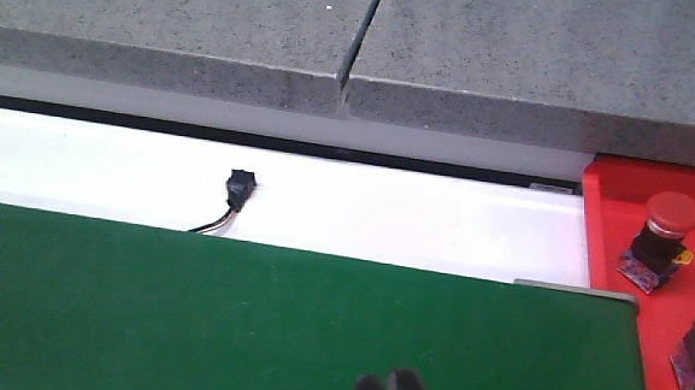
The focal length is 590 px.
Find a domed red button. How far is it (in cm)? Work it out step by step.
Position in the image: (672, 211)
Opposite edges: (656, 194), (692, 229)
Size in pixels = sqrt((692 - 656)**2 + (229 - 194)**2) = 50 px
Real size ~ 3.5 cm
Depth = focal length * real size / size in pixels = 590 * 3.5 / 50 = 41.3 cm
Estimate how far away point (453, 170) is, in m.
0.558
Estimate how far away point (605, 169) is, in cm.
51.1
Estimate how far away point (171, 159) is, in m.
0.556
